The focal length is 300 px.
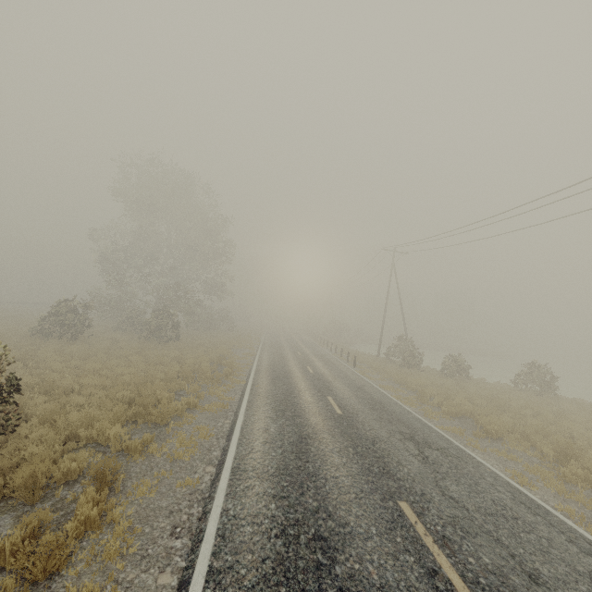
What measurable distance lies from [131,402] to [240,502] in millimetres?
6777

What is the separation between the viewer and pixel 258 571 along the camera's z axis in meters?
4.12

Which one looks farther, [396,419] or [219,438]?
[396,419]

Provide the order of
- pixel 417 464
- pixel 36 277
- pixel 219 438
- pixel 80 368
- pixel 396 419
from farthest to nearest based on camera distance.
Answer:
pixel 36 277 → pixel 80 368 → pixel 396 419 → pixel 219 438 → pixel 417 464

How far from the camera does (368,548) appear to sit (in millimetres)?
4691

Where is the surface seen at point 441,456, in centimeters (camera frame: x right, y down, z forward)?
(421, 463, 855)

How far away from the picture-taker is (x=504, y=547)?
5078 mm

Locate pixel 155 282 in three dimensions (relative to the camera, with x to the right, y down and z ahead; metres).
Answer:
(-13.93, -1.33, 29.42)

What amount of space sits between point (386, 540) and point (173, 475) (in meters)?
4.46

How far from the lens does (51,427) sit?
24.9 feet

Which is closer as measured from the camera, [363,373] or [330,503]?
[330,503]

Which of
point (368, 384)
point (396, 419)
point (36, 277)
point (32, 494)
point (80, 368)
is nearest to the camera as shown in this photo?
point (32, 494)

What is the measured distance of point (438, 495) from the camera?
6430 mm

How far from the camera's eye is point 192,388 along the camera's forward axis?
40.3 feet

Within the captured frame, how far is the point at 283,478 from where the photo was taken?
254 inches

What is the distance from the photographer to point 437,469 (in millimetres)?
7664

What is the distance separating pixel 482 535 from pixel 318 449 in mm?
3836

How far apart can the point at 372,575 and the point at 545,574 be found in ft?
9.30

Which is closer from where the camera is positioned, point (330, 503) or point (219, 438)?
point (330, 503)

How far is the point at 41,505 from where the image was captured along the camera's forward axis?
5.17 meters
